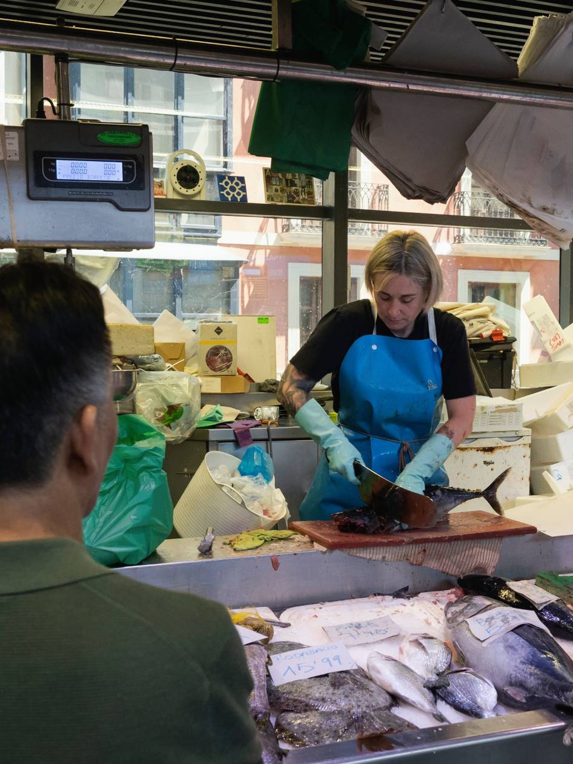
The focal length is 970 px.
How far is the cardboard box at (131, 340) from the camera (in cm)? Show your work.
Edge pixels: (110, 340), (154, 340)
True size ≈ 25.4 cm
Apparent size = 154 - 110 = 44 px
Distance = focal length × true size / apparent size = 970 × 25.4 / 44 = 560.0 cm
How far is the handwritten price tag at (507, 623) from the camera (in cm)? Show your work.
Edge pixels: (469, 631), (535, 613)
True size ≈ 17.1 cm
Apparent size = √((535 - 469)² + (631 - 613)²) = 68 px
Distance = focal length × true size / apparent size = 970 × 17.1 / 68 = 243.9 cm
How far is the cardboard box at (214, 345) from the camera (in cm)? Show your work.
Edge pixels: (217, 321), (217, 375)
True size ≈ 35.5 cm
Apparent size = 375 - 321 = 54 px
Distance = focal length × true size / apparent size = 970 × 35.5 / 54 = 637.7 cm
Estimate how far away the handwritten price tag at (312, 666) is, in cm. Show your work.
Edge pixels: (268, 671), (349, 653)
True size ≈ 19.4 cm
Apparent size = √((349 - 268)² + (671 - 653)²) = 83 px
Distance = focal length × true size / apparent size = 970 × 19.4 / 83 = 226.7 cm
